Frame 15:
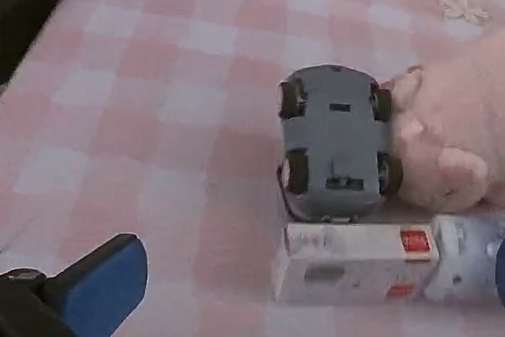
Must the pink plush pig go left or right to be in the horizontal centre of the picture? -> left
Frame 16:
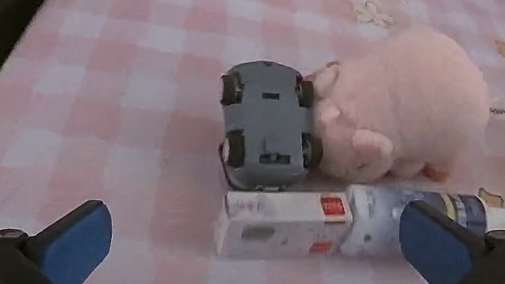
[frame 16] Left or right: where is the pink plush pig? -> right
